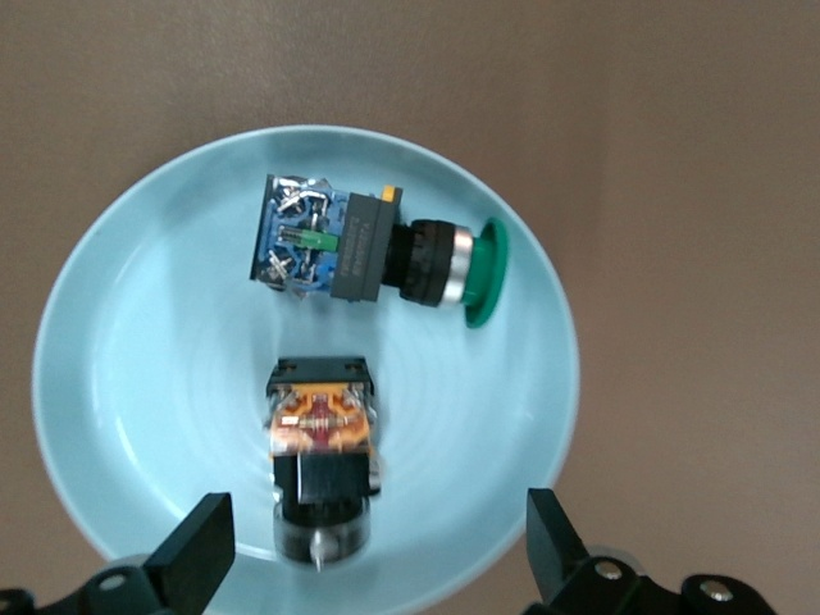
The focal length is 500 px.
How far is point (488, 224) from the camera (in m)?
0.167
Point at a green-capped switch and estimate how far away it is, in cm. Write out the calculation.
Location: (372, 251)
Opposite edges: (259, 224), (505, 271)
Apparent size = sqrt((505 - 259)^2 + (271 - 224)^2) = 250 px
True size ≈ 7.8 cm
Distance = focal length * true size / apparent size = 500 * 7.8 / 250 = 15.6 cm
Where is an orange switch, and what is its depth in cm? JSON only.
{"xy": [319, 469], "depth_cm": 16.6}
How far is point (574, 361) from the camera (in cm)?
18.2
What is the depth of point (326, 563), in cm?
17.1
